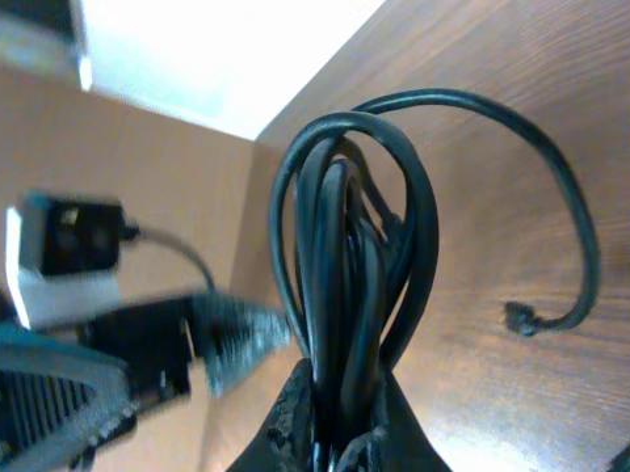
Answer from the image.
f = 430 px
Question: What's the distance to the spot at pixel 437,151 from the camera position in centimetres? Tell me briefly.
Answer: Roughly 38.0 cm.

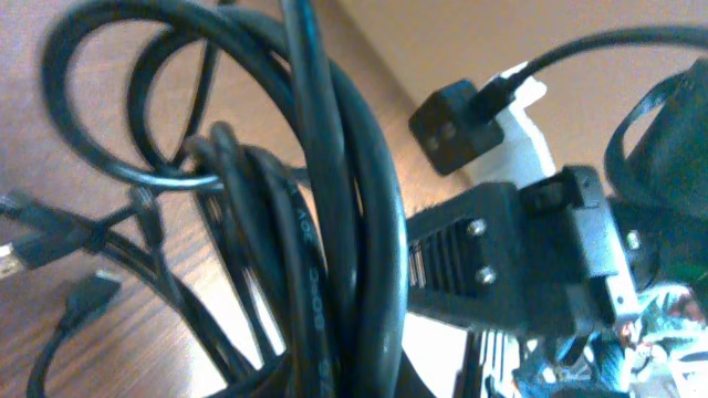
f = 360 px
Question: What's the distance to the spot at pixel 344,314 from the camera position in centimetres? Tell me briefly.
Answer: Roughly 6.3 cm.

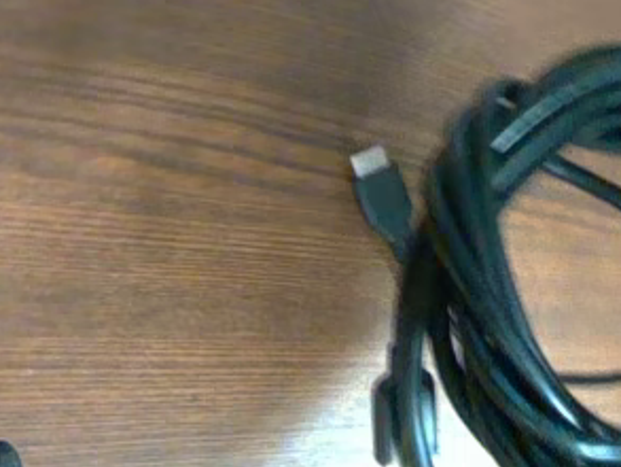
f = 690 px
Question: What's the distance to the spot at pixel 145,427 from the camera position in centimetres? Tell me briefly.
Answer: Roughly 25.3 cm.

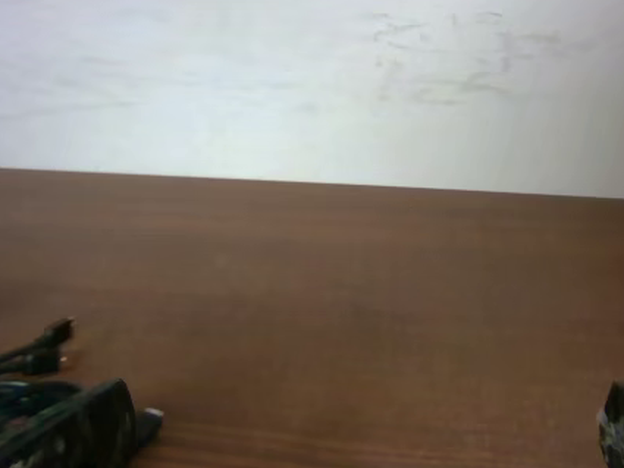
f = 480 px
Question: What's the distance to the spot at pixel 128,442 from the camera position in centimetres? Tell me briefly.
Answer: Roughly 9.8 cm.

